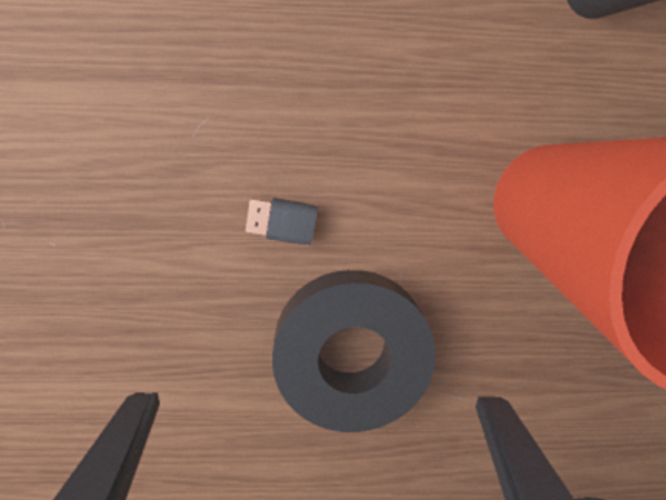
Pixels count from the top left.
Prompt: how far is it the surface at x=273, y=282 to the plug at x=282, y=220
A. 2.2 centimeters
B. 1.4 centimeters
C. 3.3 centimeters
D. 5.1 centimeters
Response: C

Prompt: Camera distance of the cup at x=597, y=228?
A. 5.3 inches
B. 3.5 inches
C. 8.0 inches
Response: A

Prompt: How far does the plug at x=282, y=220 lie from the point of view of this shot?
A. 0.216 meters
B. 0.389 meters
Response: A

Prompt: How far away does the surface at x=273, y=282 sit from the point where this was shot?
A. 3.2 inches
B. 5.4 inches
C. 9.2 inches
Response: C

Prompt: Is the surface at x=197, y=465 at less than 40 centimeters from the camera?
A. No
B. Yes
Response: B

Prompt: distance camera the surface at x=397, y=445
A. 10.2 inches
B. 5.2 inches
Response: A

